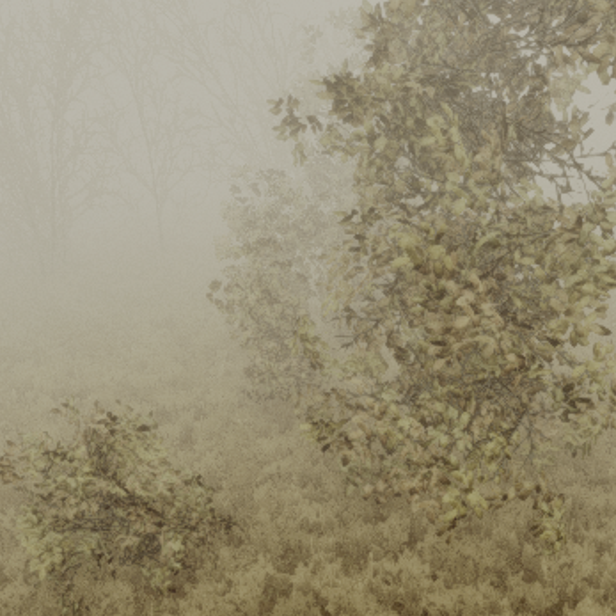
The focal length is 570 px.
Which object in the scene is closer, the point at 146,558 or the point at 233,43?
the point at 146,558

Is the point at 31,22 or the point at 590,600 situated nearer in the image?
the point at 590,600

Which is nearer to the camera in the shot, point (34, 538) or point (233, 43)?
point (34, 538)

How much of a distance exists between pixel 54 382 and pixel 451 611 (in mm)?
10022

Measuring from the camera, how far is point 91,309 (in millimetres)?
17717

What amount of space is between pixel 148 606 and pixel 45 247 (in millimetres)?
20032

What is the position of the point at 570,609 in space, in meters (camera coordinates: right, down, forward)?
(2.74, 3.15, 5.36)

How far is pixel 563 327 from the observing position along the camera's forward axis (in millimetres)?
5110

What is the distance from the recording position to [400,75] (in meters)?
5.49

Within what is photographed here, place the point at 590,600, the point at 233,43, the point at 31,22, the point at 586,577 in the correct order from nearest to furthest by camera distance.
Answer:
the point at 590,600 → the point at 586,577 → the point at 31,22 → the point at 233,43

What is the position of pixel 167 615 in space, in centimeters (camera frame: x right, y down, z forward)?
(-148, 331, 599)

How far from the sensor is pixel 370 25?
572 cm

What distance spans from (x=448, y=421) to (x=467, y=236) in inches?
75.9

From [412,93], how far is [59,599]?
6.01 m

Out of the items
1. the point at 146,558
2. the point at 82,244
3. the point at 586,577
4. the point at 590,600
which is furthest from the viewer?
the point at 82,244

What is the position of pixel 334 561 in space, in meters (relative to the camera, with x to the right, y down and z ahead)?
(0.35, 3.19, 6.81)

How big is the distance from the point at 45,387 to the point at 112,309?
6389 mm

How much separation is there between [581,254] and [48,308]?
662 inches

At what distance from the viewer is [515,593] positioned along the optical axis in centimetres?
569

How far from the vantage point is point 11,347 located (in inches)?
578

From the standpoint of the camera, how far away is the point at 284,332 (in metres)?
10.7

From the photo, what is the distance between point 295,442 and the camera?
9138 millimetres

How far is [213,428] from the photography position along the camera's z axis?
9.92 metres
